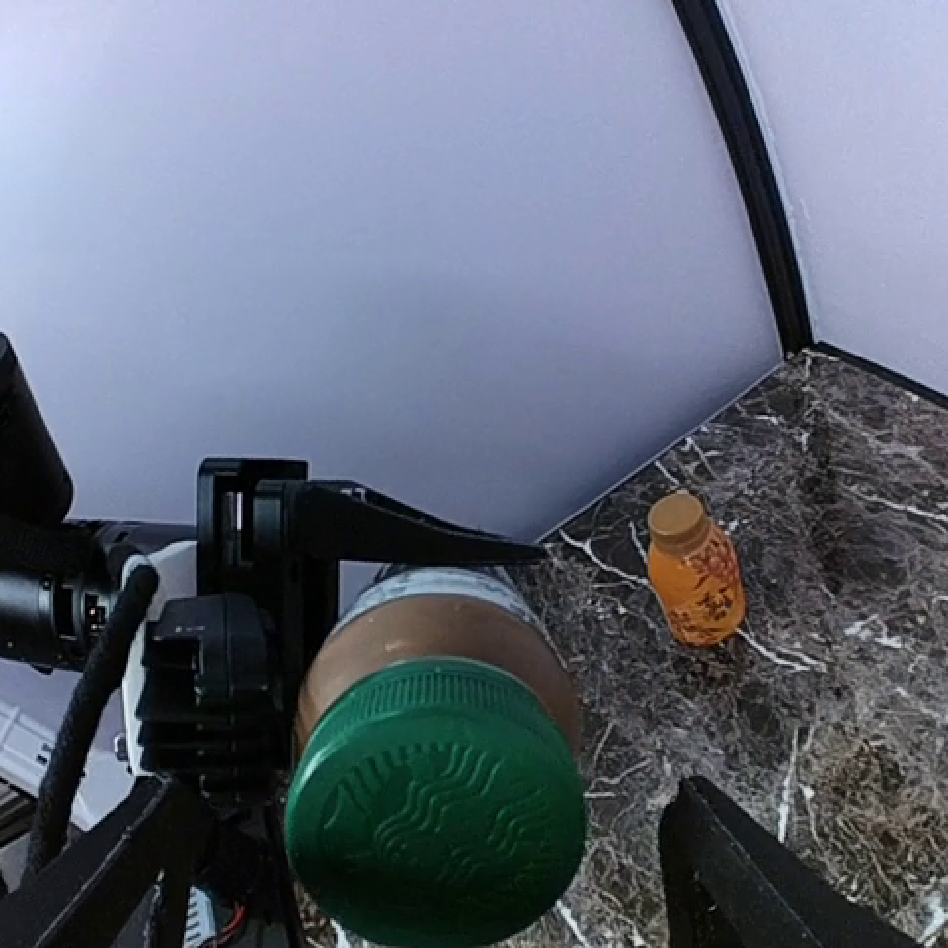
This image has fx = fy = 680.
### Would a gripper moving from the bottle at (694, 567) to the dark green cap at (435, 820) need to go rightward in the frame?
No.

### If someone wrongly assumed the dark green cap at (435, 820) and the tan-gold cap at (676, 518) were equally far from the camera, would they underestimate or overestimate how big the tan-gold cap at (676, 518) is compared with the dark green cap at (435, 820)?
Underestimate.

### If this photo were flipped horizontally, which side of the dark green cap at (435, 820) would the tan-gold cap at (676, 518) appear on, left or right?
Left.

### If the photo were rotated a quarter turn clockwise, would the tan-gold cap at (676, 518) end up nearer the top or bottom?
Bottom.

### Dragging both straight at the camera, does the dark green cap at (435, 820) reach it before the tan-gold cap at (676, 518)?
Yes.

### In a coordinate system for this image where y increases upward, would the tan-gold cap at (676, 518) get a higher y value than the dark green cap at (435, 820)?
Yes.

